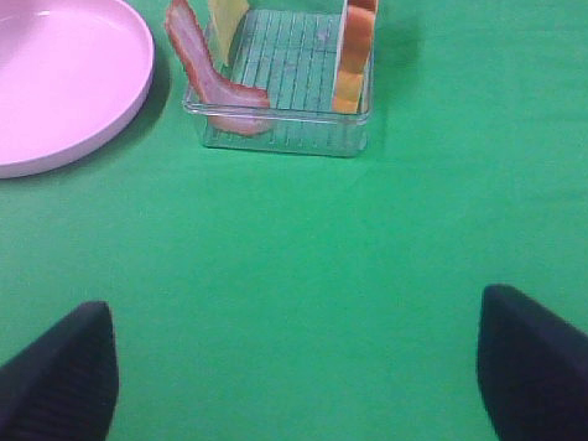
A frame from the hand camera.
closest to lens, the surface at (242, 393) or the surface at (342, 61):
the surface at (242, 393)
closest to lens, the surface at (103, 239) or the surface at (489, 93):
the surface at (103, 239)
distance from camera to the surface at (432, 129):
47 centimetres
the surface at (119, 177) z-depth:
44 centimetres
